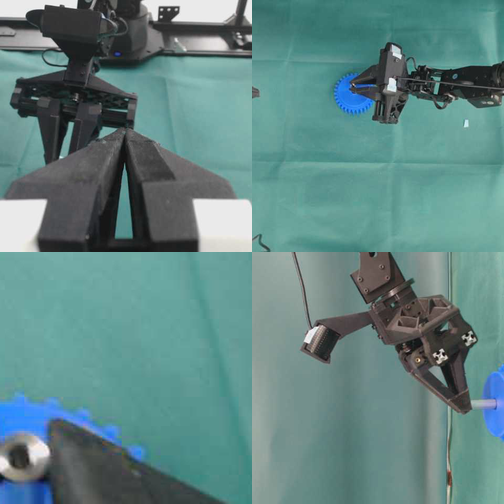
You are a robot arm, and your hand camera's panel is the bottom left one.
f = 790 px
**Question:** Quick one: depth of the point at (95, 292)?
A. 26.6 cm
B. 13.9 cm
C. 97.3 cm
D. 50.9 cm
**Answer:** A. 26.6 cm

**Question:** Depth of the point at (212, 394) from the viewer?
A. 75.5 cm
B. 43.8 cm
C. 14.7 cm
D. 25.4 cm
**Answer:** D. 25.4 cm

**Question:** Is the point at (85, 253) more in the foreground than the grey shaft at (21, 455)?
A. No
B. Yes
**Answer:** A. No

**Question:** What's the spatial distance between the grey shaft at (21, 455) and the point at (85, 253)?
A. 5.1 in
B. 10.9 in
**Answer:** A. 5.1 in

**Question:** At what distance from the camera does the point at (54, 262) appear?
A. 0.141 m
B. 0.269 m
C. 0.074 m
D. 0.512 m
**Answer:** B. 0.269 m

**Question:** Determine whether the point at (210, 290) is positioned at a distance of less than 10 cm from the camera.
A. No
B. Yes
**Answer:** A. No

